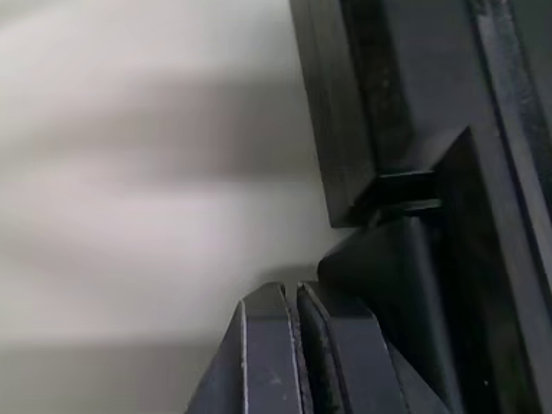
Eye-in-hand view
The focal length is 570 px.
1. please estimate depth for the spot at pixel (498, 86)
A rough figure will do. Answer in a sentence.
The camera's distance to the spot at pixel (498, 86) comes out to 86mm.
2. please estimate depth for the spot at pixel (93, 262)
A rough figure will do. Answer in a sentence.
The camera's distance to the spot at pixel (93, 262) comes out to 102mm.
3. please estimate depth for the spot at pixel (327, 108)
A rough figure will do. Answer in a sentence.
The camera's distance to the spot at pixel (327, 108) comes out to 102mm.
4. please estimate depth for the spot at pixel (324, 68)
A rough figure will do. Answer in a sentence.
The camera's distance to the spot at pixel (324, 68) comes out to 102mm.
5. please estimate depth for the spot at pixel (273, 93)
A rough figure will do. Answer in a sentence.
The camera's distance to the spot at pixel (273, 93) comes out to 117mm.
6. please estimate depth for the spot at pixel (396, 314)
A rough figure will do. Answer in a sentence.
The camera's distance to the spot at pixel (396, 314) comes out to 82mm.
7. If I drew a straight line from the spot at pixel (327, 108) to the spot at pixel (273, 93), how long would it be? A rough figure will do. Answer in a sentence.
The distance of the spot at pixel (327, 108) from the spot at pixel (273, 93) is about 18mm.
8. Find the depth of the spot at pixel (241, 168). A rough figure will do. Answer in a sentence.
The z-distance from the camera to the spot at pixel (241, 168) is 111mm.
